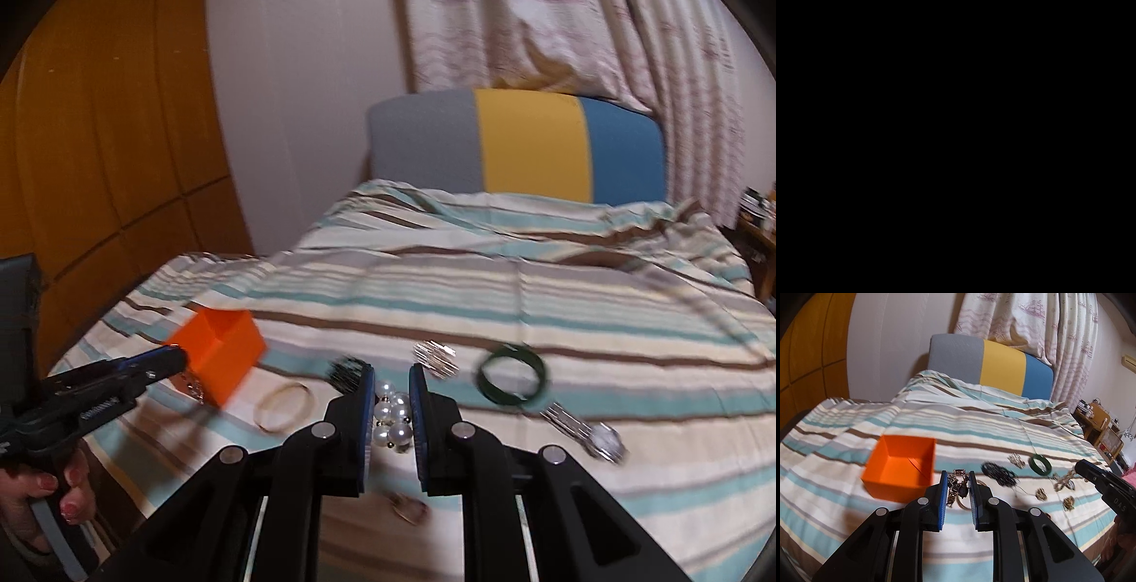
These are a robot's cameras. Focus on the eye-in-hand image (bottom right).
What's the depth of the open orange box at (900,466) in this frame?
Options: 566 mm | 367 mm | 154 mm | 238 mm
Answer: 238 mm
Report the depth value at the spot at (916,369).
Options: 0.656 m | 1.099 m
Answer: 1.099 m
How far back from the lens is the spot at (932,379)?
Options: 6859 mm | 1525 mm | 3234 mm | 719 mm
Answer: 719 mm
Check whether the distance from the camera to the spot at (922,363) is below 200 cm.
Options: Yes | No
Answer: Yes
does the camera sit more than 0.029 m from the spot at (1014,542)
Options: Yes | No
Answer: Yes
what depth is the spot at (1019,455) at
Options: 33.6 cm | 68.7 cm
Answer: 33.6 cm
